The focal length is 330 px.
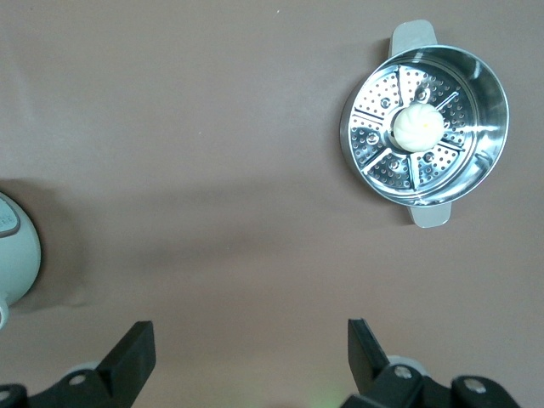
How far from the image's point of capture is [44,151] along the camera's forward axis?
1.916 ft

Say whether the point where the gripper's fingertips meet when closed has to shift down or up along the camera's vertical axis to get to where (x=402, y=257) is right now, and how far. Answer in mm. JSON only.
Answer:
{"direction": "down", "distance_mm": 36}

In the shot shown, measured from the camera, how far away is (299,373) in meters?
0.66

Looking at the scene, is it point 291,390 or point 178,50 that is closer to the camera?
point 178,50

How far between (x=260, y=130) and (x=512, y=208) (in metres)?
0.47

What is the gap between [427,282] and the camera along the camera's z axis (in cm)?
61.2

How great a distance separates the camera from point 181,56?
54.3cm

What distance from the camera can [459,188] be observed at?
1.707 feet

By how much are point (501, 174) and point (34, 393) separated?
3.323 feet

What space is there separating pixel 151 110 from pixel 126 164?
10.8cm

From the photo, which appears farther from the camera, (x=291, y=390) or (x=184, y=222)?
(x=291, y=390)

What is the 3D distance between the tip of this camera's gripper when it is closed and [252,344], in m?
0.53

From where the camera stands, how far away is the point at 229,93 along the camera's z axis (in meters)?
0.55

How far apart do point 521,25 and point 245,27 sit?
43.6 centimetres

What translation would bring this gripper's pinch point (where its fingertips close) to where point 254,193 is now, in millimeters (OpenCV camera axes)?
(-24, -81, 425)

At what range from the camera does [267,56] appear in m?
0.54

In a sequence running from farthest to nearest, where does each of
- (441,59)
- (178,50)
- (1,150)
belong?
(1,150)
(178,50)
(441,59)

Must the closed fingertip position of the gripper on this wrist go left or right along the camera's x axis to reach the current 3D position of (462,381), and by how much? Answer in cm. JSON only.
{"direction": "right", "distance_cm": 6.8}

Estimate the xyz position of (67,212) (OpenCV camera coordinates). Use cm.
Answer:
(-38.4, 1.3, 60.6)

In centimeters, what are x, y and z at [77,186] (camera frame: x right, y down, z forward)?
(-35.8, -3.4, 59.5)

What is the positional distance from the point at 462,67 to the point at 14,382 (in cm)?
102.5

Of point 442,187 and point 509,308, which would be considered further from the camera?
point 509,308

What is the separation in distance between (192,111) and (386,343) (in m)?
0.57

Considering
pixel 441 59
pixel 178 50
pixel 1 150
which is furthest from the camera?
pixel 1 150

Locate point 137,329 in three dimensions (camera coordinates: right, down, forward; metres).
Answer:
(-0.060, 0.054, 0.142)

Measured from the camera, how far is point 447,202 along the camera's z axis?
1.627ft

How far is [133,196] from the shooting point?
1.957ft
